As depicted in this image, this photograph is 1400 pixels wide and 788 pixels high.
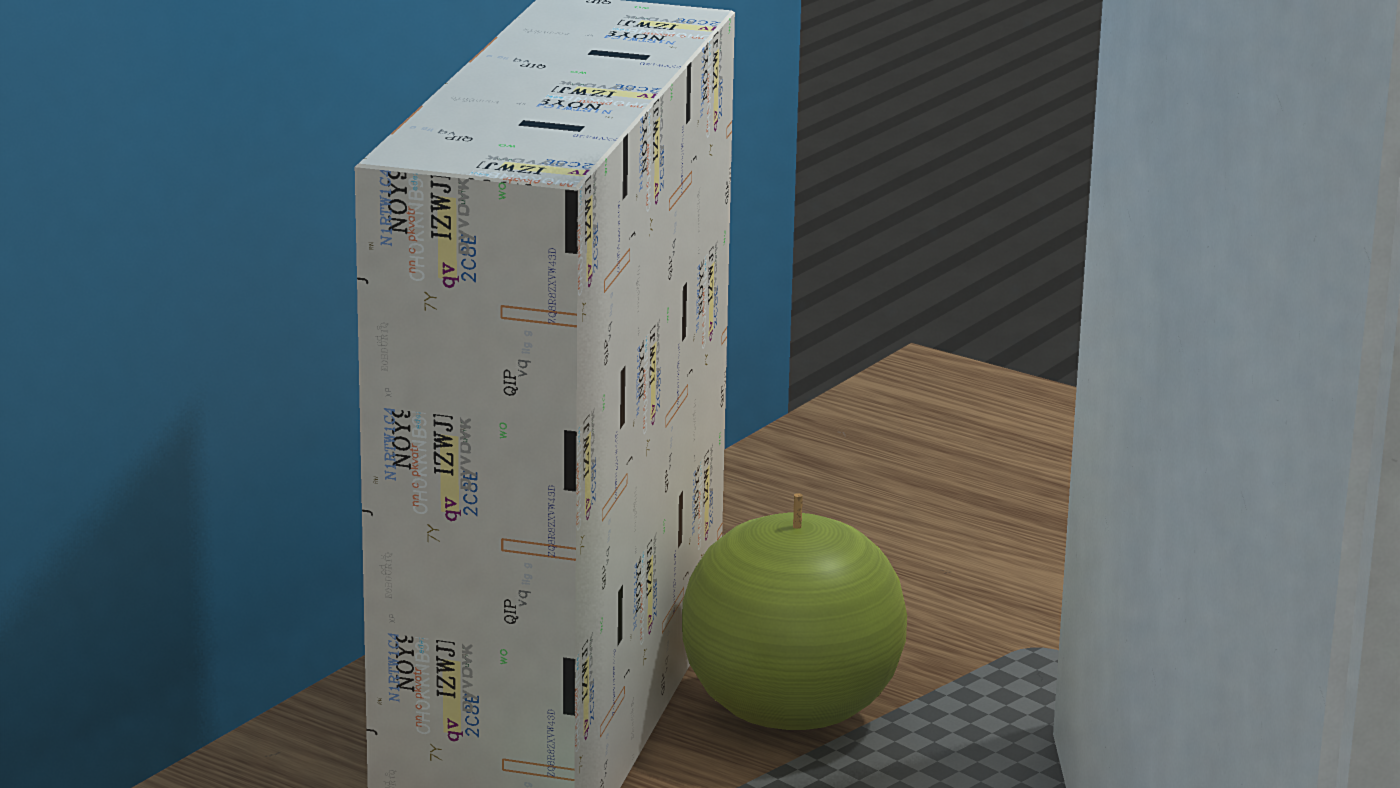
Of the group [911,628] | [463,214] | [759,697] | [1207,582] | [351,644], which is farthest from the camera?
[351,644]

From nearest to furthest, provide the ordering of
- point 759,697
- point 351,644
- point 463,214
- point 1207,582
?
point 1207,582, point 463,214, point 759,697, point 351,644

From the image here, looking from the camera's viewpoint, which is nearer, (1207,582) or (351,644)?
(1207,582)

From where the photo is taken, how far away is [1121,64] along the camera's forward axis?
88.6 centimetres

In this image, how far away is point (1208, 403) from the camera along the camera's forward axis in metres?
0.753

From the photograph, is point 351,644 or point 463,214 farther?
point 351,644

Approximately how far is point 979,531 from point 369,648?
0.948 ft

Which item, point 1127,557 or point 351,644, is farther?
point 351,644

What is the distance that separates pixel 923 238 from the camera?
10.930 feet

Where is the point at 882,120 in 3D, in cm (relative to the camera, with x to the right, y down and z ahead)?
(19.6, -29.4, 366.7)

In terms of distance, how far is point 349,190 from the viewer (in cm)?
109.2

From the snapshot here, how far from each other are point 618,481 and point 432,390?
69mm

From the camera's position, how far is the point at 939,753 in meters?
0.996

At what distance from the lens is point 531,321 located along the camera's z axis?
87.1 centimetres

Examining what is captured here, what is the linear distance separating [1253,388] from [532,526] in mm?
252

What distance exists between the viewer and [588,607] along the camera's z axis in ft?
2.996

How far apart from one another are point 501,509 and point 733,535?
12.1 cm

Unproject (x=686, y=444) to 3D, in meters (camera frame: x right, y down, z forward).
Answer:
(-0.004, 0.015, 1.004)

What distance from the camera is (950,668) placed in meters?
1.051

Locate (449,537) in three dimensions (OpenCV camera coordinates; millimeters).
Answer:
(-66, 38, 901)

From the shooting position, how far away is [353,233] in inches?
43.27

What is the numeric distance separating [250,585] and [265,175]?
0.137m

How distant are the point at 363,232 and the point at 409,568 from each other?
0.095 meters
